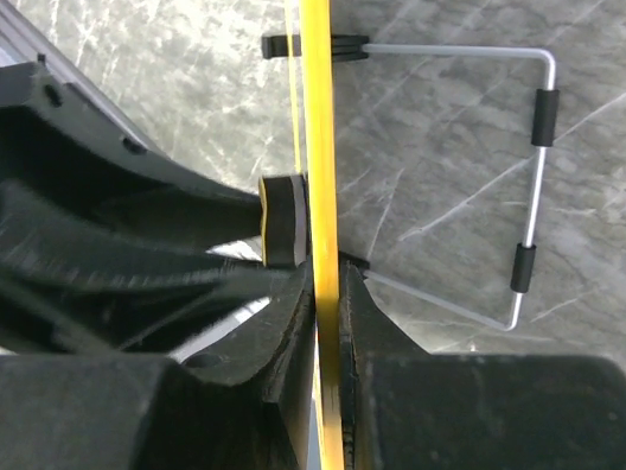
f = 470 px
If you measured straight from the surface at column 78, row 61 to the surface at column 455, row 254 with a ruler, what would you get (cm)? 47.0
From this vantage point, how far off is the surface at column 153, row 326 (cm)? 18.6
Work out how far the surface at column 449, row 347 is from the camera's viewpoint. In cm, please. 30.7
Estimate the distance from the camera to the surface at column 372, row 240. In cm, please. 32.1
